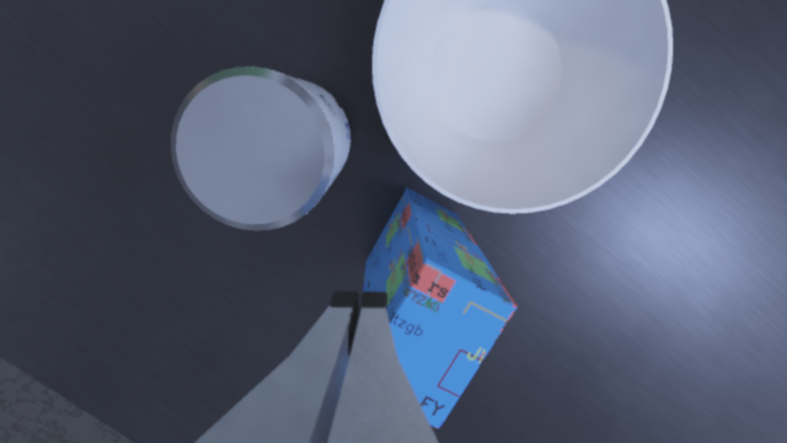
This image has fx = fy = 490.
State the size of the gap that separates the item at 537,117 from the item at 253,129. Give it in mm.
23
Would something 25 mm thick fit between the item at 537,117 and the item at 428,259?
No.
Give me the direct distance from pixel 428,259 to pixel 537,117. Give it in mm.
182
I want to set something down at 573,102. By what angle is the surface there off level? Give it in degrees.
48
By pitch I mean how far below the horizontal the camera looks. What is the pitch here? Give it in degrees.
77
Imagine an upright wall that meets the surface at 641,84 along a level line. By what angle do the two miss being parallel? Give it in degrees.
16
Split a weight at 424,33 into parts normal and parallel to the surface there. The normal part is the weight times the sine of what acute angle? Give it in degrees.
41
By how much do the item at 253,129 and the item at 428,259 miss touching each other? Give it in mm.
45
